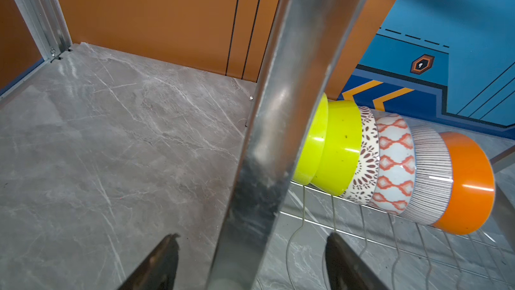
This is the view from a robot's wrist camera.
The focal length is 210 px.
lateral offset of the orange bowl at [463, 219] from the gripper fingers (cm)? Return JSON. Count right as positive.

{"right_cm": 22.5}

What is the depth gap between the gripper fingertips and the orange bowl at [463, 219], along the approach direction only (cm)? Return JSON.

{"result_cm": 9.9}

